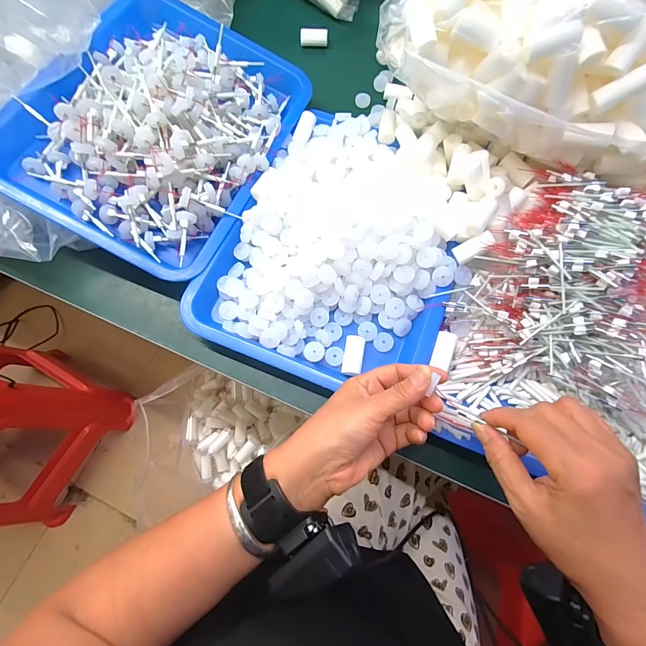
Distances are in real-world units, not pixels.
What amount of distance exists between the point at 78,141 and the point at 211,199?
14.4 centimetres

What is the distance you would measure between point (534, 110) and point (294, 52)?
15.42 inches

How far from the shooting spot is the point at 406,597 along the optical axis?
0.367 m

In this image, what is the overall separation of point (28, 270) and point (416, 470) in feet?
1.723

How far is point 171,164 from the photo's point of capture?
35.9cm

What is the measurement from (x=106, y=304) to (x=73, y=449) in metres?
0.725

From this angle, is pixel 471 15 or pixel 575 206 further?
pixel 575 206

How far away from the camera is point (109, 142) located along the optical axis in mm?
357

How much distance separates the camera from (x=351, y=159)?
42.1cm

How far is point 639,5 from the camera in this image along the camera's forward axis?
0.892 ft

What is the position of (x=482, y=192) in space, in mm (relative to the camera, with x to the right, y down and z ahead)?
(165, -135, 360)

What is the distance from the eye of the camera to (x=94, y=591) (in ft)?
0.803

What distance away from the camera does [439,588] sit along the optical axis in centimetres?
42.7

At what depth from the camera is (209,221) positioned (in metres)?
0.407

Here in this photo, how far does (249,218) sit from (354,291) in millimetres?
150

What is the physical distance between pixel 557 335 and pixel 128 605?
409 mm

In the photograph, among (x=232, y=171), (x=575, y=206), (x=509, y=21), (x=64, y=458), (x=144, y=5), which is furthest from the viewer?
(x=64, y=458)

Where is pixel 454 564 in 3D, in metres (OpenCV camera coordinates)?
(0.171, 0.315, 0.455)

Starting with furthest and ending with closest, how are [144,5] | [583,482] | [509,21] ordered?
[144,5] → [509,21] → [583,482]

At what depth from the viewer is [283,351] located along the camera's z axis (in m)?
0.360

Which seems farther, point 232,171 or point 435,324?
point 232,171

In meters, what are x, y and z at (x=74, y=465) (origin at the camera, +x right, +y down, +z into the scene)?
(-0.662, 0.381, 0.932)
